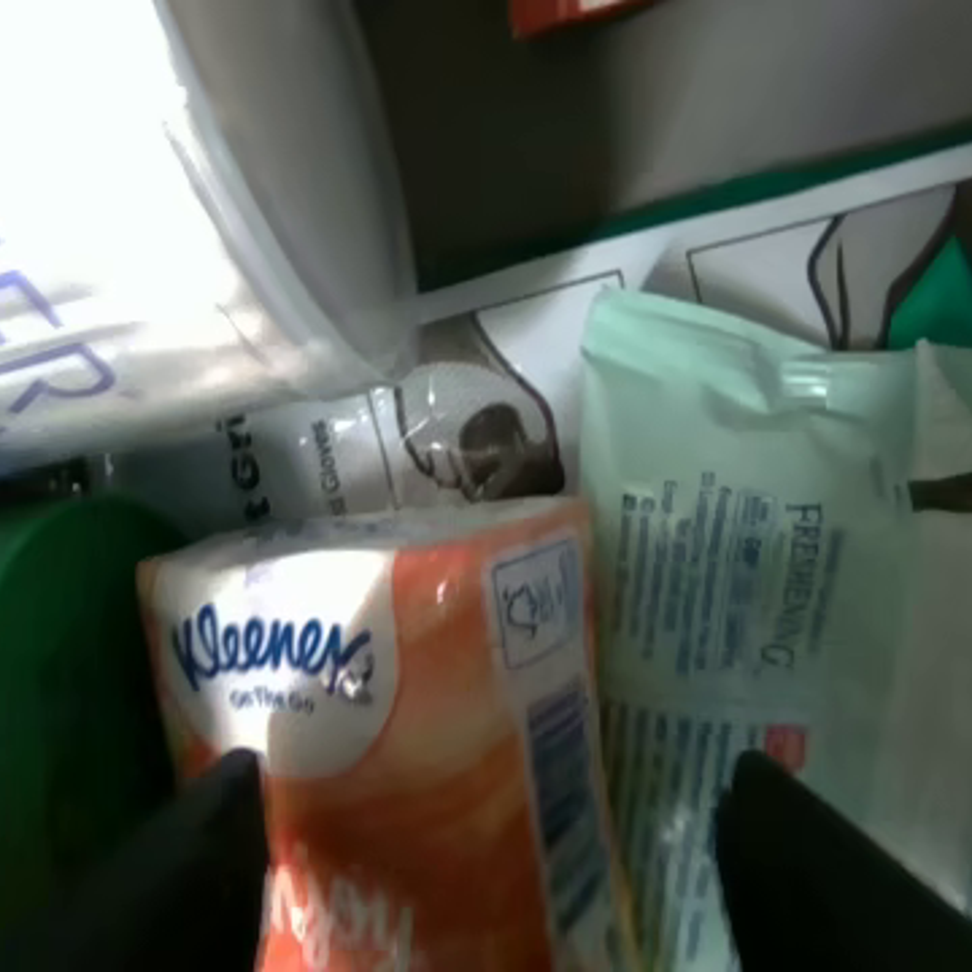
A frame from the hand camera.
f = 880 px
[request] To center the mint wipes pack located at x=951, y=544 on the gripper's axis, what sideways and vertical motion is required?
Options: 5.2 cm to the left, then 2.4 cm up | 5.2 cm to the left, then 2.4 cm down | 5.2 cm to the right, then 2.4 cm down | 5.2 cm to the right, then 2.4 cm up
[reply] 5.2 cm to the right, then 2.4 cm up
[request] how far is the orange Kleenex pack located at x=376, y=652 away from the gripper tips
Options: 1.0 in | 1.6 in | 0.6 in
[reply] 1.0 in
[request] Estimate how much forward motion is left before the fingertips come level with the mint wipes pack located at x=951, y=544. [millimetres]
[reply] 13 mm
